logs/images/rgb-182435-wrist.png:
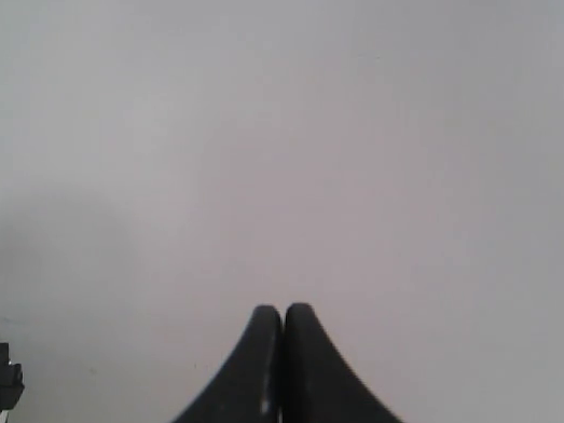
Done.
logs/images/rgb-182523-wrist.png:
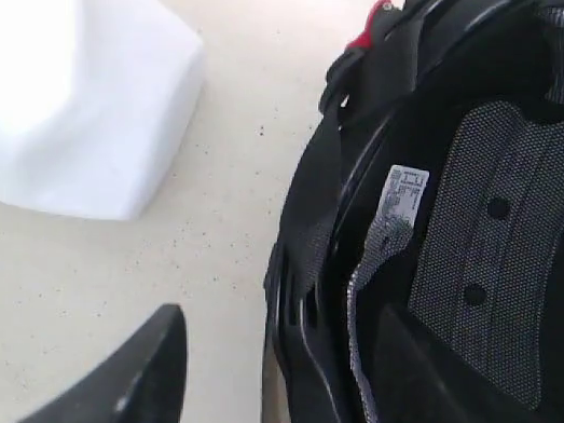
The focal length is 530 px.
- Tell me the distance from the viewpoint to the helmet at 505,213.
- It's about 30.5 cm away.
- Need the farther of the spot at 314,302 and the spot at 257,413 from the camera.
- Probably the spot at 257,413.
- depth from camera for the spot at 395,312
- It's 11.2 cm away.
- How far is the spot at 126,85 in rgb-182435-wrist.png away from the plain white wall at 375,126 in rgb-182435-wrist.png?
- Roughly 28.4 cm in a straight line.
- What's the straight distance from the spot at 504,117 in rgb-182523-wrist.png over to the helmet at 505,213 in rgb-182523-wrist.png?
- 5.6 cm or so.
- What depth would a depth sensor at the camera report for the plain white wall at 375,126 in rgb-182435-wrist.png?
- That's 61.3 cm.
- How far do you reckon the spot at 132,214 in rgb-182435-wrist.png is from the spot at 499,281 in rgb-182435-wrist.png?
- The distance is about 45.5 cm.
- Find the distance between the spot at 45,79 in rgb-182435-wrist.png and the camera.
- Maybe 58.6 cm.
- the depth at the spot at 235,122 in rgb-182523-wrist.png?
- About 35.8 cm from the camera.
